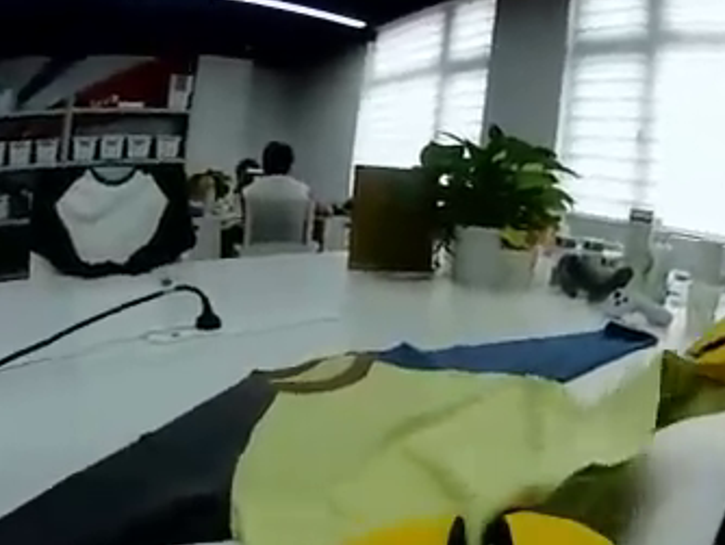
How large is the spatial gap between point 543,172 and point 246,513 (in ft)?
2.970

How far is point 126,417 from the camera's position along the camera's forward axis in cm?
34.6

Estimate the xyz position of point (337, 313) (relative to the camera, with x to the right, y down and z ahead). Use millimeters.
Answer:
(-39, 62, 702)

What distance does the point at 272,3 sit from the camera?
341.8 centimetres

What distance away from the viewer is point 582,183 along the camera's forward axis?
2.478 metres

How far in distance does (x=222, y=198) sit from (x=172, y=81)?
2.300 m

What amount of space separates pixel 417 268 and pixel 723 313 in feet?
2.505

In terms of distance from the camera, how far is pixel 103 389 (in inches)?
15.53

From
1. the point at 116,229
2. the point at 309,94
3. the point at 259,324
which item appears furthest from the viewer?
the point at 309,94

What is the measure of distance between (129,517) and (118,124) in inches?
202.95

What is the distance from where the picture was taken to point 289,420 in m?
0.355

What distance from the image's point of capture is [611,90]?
2.265 metres

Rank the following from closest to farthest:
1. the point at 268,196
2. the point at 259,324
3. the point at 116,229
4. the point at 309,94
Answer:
the point at 259,324 → the point at 116,229 → the point at 268,196 → the point at 309,94

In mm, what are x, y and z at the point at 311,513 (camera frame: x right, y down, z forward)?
(-37, 138, 242)

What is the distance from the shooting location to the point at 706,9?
5.502 ft

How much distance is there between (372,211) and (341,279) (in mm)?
202

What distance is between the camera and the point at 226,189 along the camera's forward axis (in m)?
3.318

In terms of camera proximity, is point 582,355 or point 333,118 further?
point 333,118

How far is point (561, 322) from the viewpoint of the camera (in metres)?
0.701

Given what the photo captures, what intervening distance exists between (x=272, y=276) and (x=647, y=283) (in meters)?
0.805

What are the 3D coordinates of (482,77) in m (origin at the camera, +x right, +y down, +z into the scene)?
(0.820, -1.474, 3.110)

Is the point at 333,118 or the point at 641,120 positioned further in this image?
the point at 333,118

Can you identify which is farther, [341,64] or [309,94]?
[309,94]
